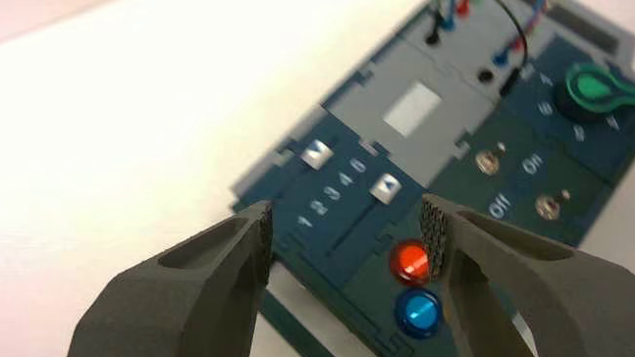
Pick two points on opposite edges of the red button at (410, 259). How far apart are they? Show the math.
True size ≈ 3.0 cm
Edges: (410, 239), (410, 283)
Apparent size = 283 - 239 = 44 px
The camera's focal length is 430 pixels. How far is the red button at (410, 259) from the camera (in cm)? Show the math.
Distance = focal length * true size / apparent size = 430 * 3.0 / 44 = 29.3 cm
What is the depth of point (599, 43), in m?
0.390
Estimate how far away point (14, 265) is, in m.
0.386
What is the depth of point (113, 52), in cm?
48.1
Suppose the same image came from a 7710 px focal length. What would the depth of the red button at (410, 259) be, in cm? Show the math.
Distance = focal length * true size / apparent size = 7710 * 3.0 / 44 = 525.7 cm
